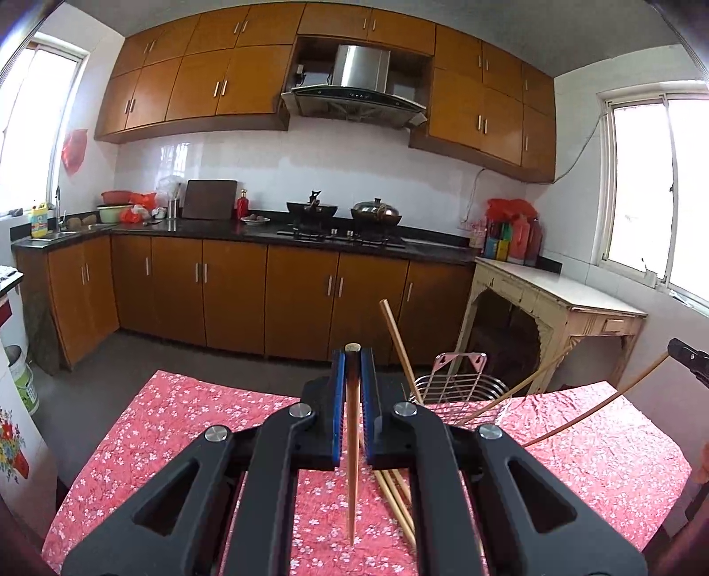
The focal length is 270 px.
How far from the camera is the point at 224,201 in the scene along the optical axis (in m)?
1.702

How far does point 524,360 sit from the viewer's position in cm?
113.8

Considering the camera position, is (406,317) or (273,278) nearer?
(273,278)

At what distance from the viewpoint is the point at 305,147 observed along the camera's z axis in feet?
5.649

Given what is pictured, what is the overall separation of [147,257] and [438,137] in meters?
1.894

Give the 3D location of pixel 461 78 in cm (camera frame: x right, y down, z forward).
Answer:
(70.6, -137.6, 130.3)

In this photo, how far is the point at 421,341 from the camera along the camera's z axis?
63.19 inches

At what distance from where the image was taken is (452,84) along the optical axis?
1316 millimetres

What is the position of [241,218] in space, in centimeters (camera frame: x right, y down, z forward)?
(-76.8, -47.7, 172.0)

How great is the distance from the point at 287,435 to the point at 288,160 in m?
1.966

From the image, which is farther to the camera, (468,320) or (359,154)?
(359,154)

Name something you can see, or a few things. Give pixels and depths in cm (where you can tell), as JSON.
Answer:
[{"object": "white flowered appliance", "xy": [13, 438]}, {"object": "cream side table", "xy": [553, 301], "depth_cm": 79.6}, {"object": "wooden chopstick", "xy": [352, 465]}, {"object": "red floral tablecloth", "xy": [200, 420], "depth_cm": 34.3}, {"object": "wire rack", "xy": [456, 385]}]

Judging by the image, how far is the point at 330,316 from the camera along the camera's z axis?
1.497m

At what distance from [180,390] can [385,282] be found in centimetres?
119.7

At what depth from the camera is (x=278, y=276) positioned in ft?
4.596

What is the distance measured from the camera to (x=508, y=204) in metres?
1.821

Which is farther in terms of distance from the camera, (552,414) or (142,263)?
(142,263)

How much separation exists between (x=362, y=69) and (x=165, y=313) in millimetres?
1949
